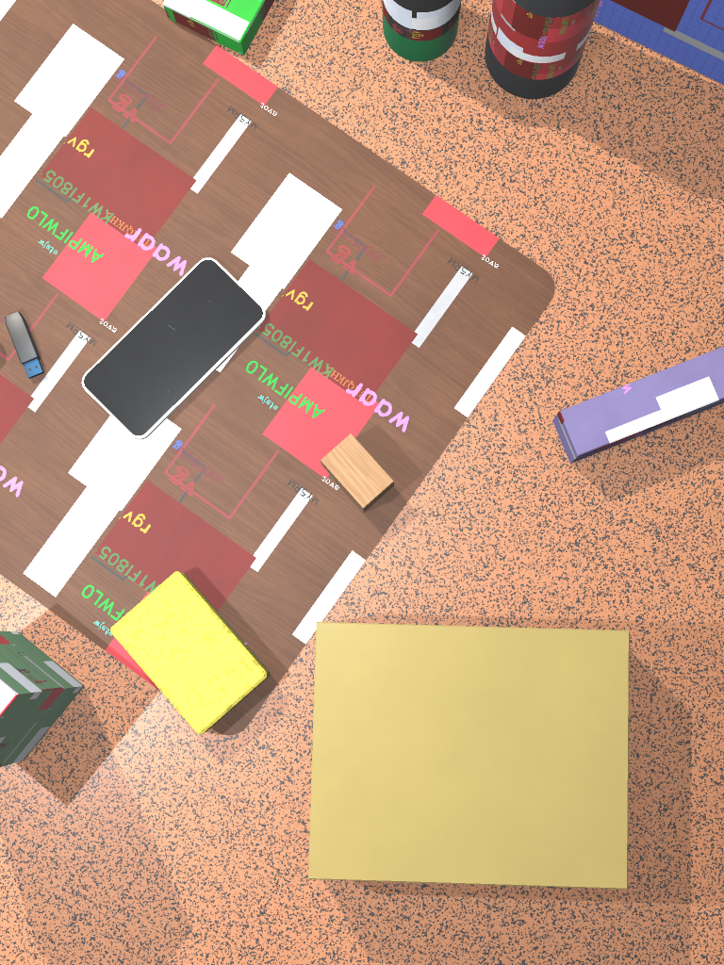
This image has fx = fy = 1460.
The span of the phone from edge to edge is 70 mm.
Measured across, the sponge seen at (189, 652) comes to 69 mm.
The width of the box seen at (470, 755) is 220 mm.
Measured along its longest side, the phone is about 143 mm.
